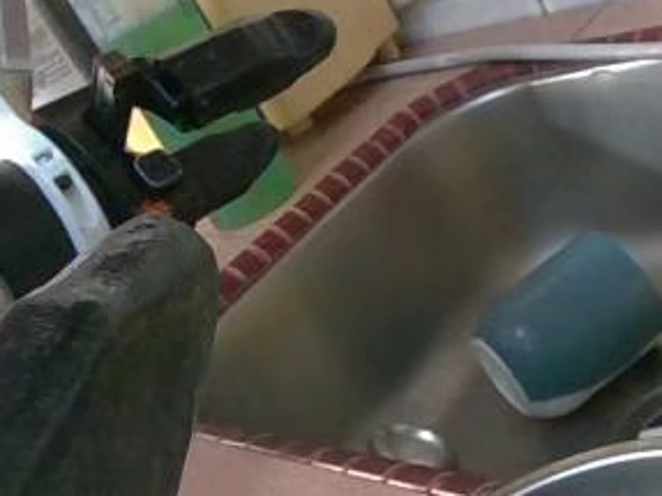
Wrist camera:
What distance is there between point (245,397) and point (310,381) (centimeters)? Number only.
4.6
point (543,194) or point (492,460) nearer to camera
point (492,460)
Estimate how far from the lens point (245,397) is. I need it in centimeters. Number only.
51.6
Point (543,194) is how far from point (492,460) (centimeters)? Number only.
18.4
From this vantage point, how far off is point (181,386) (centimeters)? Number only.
9.1
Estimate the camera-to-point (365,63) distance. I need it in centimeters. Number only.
68.2
